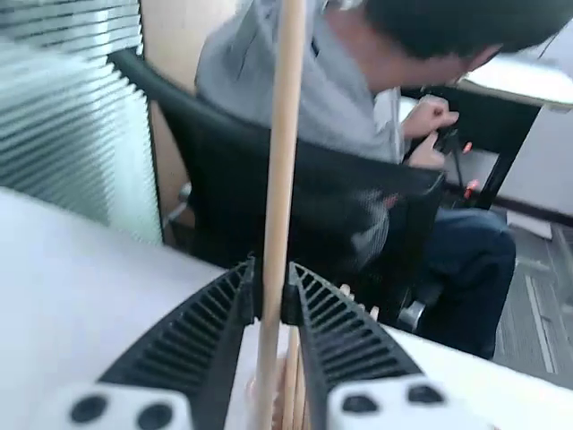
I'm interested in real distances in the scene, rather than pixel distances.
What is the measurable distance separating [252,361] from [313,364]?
31.4 cm

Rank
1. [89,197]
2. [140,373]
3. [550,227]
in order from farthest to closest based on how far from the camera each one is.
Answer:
[550,227] > [89,197] > [140,373]

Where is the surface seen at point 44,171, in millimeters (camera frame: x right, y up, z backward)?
(-514, 90, -835)

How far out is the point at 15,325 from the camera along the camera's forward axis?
0.381 metres

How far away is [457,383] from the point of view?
1.311ft

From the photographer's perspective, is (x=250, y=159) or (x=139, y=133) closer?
(x=250, y=159)

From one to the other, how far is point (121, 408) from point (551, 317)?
5.724 ft

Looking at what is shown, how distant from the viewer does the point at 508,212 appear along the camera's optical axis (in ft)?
6.736

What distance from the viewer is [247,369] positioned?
14.89 inches

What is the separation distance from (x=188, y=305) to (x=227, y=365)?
18 millimetres

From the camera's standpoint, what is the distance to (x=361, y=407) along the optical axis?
75 millimetres

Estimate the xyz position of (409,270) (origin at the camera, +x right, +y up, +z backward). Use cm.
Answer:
(16.3, -7.7, -56.9)

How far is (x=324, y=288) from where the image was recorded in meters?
0.119

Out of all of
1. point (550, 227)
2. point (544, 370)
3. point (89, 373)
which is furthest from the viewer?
point (550, 227)

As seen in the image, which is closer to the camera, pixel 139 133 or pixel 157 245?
pixel 157 245

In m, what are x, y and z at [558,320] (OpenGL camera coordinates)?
(0.963, -0.382, -1.474)

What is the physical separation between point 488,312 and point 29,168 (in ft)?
3.003

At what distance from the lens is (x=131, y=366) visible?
0.086 metres

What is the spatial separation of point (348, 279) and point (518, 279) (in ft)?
4.234

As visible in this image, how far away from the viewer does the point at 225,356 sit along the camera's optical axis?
10.1 cm

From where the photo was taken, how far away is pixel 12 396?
33.0cm

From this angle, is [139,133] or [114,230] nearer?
[114,230]

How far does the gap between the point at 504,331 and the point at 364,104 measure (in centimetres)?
124.1
